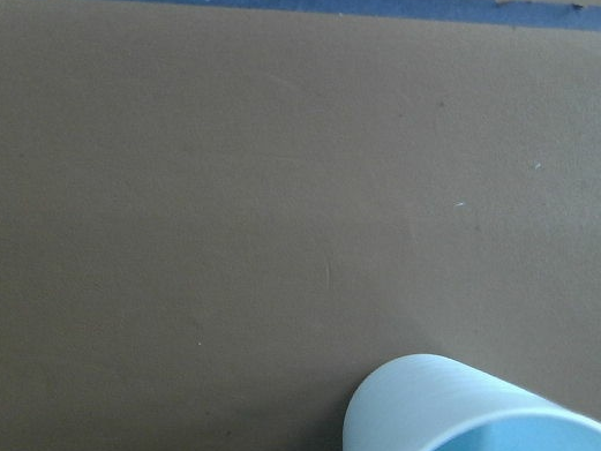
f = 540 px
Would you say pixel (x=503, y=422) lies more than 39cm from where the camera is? no
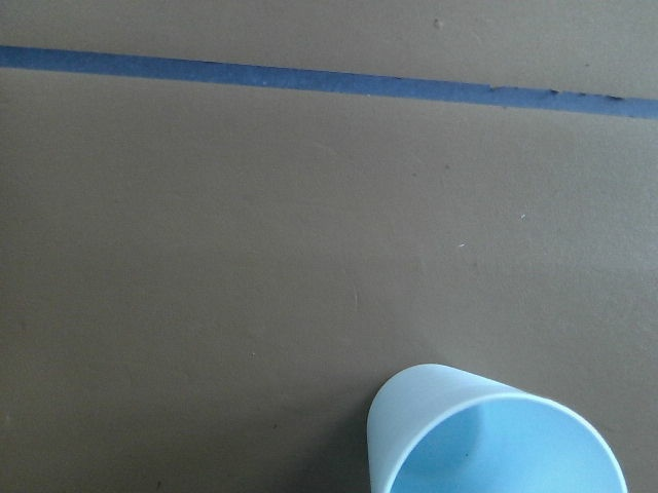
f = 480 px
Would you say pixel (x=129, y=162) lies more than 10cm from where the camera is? yes
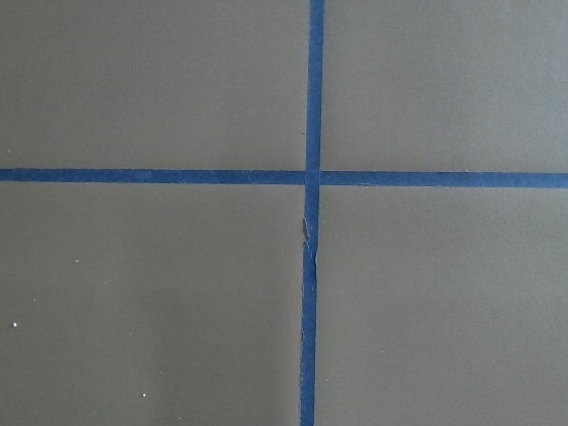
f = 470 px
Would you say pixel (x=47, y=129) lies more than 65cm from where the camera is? no
